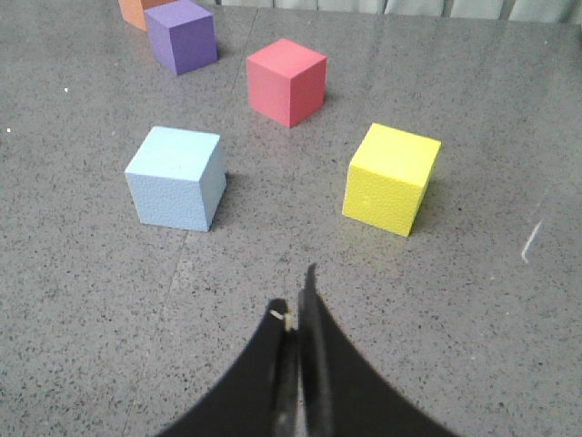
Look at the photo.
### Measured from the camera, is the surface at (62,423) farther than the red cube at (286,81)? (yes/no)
no

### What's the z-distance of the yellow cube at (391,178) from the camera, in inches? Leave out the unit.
13.6

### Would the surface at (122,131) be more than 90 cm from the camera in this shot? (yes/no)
no

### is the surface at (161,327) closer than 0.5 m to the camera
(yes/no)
yes

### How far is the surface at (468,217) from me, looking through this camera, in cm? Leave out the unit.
39.8

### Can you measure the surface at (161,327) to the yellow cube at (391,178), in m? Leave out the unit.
0.202

